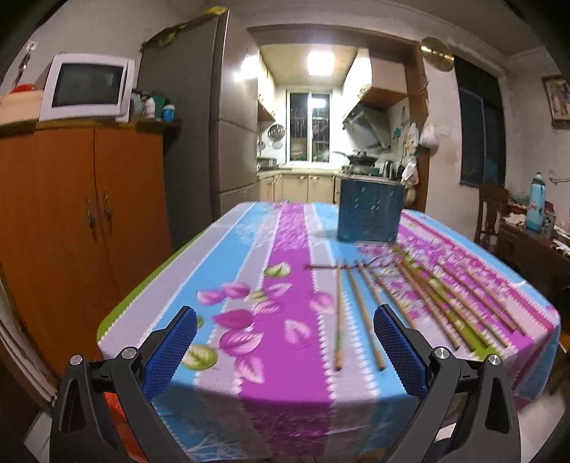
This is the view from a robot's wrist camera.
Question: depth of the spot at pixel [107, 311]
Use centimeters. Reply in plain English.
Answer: The distance from the camera to the spot at pixel [107, 311] is 56.2 cm.

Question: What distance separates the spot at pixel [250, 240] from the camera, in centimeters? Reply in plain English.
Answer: The distance from the camera to the spot at pixel [250, 240] is 47.3 cm.

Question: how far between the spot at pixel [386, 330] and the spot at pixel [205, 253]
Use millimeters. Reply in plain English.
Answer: A straight line from the spot at pixel [386, 330] to the spot at pixel [205, 253] would be 375 mm long.

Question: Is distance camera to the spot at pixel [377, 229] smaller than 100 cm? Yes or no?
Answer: Yes.

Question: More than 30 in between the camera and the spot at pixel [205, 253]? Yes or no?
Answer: No.

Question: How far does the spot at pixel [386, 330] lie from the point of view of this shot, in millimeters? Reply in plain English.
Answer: From where the picture was taken, the spot at pixel [386, 330] is about 94 mm away.

